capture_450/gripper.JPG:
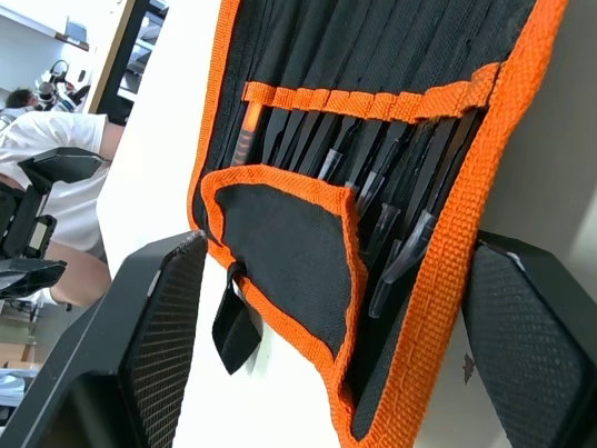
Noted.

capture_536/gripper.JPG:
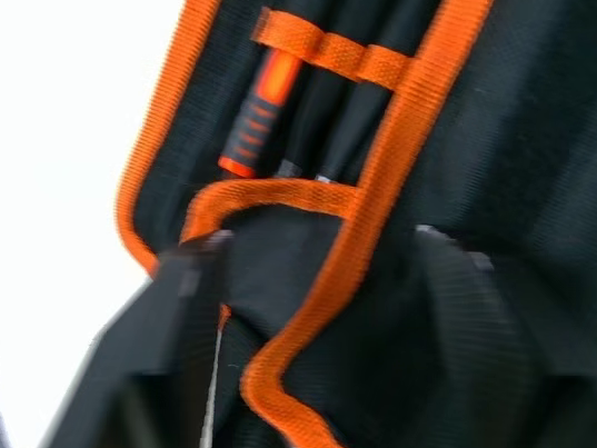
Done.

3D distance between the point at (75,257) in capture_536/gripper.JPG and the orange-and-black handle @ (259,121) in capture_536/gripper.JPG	142 millimetres
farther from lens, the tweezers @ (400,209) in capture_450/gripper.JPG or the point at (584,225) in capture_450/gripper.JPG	the tweezers @ (400,209) in capture_450/gripper.JPG
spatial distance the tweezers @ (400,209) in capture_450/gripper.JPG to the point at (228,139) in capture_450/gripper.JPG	126 millimetres
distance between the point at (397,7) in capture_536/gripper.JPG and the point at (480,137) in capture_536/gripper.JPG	41 millimetres
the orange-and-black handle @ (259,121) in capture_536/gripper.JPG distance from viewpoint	124 millimetres
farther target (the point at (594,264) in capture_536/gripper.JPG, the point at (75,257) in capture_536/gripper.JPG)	the point at (75,257) in capture_536/gripper.JPG
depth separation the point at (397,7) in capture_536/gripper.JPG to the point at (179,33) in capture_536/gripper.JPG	27 millimetres
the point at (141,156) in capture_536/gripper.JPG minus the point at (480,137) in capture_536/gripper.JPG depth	50 millimetres
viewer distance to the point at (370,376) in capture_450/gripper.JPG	104 millimetres
